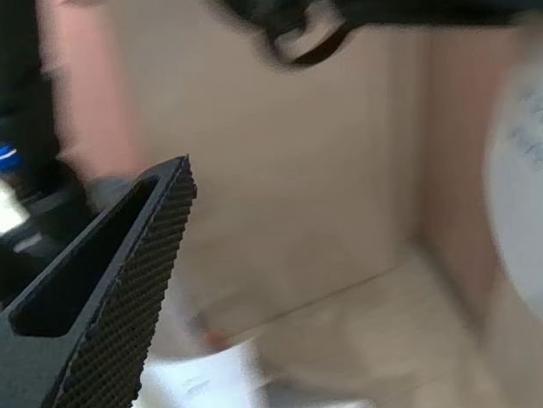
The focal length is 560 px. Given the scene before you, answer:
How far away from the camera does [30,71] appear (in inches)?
20.24

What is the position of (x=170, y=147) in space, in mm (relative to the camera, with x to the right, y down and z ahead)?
(-137, -77, 809)

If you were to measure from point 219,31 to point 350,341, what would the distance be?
0.655 m

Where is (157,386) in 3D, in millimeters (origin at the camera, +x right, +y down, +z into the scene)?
(-64, 105, 333)

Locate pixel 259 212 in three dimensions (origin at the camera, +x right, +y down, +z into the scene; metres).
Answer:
(-0.016, 0.014, 0.926)

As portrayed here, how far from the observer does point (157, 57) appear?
72.8cm

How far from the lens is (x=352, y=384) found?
1042 mm

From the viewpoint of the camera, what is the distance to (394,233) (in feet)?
3.401

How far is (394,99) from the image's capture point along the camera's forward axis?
2.651 ft

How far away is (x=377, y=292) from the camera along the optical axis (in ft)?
3.707

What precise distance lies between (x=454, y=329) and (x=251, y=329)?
0.419 metres

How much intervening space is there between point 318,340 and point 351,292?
0.390 ft

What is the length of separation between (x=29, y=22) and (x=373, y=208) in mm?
633

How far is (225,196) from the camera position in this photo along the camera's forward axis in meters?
0.890

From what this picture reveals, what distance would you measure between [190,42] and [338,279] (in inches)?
22.75

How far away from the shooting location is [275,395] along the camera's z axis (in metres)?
0.942

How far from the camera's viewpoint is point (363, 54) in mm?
748
